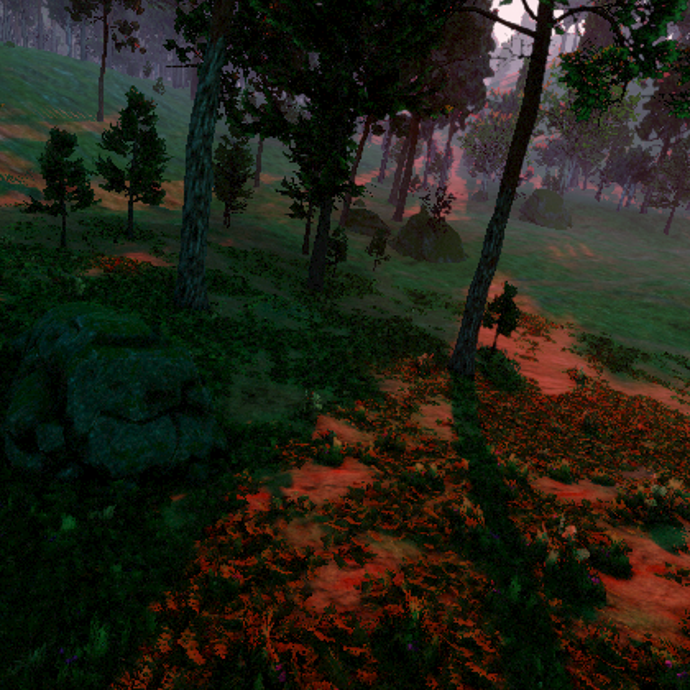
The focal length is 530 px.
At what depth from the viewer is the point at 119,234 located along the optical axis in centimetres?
3143

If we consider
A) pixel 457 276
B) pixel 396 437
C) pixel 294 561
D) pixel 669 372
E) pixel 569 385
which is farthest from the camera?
pixel 457 276

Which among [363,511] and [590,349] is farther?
[590,349]

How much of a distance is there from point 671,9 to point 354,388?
14172mm

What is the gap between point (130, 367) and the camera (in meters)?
9.37

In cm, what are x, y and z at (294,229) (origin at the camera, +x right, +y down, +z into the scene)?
(-518, -1194, 5197)

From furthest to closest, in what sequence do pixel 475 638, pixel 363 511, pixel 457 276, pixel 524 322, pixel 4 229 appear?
pixel 457 276 > pixel 524 322 > pixel 4 229 > pixel 363 511 > pixel 475 638

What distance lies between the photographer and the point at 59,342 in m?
9.54

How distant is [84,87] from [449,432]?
3004 inches

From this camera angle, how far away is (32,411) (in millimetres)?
9043

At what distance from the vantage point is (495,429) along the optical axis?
53.7ft

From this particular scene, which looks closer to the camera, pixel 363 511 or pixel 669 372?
pixel 363 511

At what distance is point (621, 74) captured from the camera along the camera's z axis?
49.7ft

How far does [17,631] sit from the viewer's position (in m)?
5.76

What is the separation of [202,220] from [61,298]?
6.18 metres

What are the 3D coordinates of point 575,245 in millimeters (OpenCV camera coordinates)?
(28524, -12805, 66737)

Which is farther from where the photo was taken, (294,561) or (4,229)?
(4,229)

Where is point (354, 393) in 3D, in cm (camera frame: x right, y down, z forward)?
(21, 134, 1600)

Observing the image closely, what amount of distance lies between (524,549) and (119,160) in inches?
2248

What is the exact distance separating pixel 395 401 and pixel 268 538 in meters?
9.06

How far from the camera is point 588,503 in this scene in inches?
448

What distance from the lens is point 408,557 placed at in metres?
7.79

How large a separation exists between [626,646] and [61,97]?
249ft
